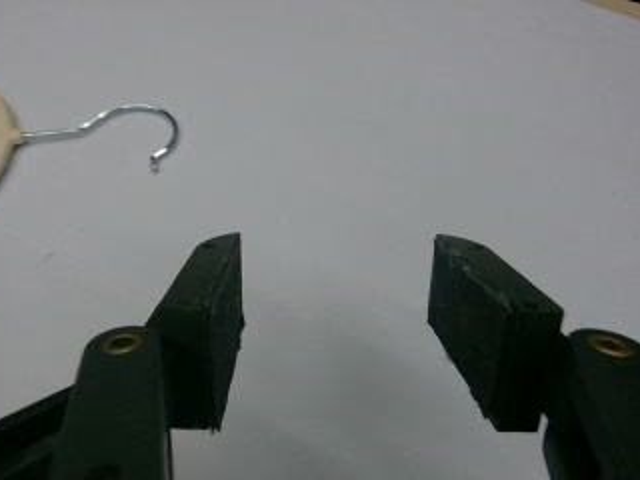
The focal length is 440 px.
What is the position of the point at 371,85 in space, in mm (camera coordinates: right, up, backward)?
(32, 98, -277)

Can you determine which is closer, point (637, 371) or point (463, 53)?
point (637, 371)

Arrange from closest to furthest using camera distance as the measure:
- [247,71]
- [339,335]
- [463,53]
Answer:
[339,335] → [247,71] → [463,53]

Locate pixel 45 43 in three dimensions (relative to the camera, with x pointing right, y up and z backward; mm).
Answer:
(-187, 134, -284)

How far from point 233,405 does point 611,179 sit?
0.734ft

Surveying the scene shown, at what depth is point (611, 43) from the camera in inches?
13.14

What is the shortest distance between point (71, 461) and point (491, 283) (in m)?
0.067

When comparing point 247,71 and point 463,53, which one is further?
point 463,53

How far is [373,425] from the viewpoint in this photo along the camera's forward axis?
150mm

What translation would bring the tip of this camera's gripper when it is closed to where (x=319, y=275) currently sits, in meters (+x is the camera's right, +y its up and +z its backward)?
(-0.004, -0.008, -0.073)

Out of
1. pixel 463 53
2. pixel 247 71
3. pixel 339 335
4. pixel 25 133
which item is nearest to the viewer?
pixel 339 335

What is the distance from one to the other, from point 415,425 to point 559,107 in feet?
0.736

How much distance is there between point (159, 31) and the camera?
0.992 ft

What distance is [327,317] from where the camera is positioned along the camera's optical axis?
17.4 cm

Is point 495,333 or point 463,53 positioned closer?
point 495,333

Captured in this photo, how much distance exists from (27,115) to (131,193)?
94 mm

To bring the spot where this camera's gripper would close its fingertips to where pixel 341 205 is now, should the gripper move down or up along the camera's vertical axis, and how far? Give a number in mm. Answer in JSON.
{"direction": "up", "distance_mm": 23}

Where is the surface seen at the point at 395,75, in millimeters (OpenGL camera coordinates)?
(49, 108, -286)

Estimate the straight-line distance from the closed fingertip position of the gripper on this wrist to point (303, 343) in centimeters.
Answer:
6.4

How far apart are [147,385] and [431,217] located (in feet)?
0.574

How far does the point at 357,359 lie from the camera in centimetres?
16.4

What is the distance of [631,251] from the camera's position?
208 mm

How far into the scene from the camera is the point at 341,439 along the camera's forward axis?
0.481 feet

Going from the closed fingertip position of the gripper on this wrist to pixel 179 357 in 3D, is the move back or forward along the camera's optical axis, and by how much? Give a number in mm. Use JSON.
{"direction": "back", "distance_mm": 42}

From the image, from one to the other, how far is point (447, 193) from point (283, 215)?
0.084 metres

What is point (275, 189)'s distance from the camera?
0.706 ft

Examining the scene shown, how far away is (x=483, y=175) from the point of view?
23.2 centimetres
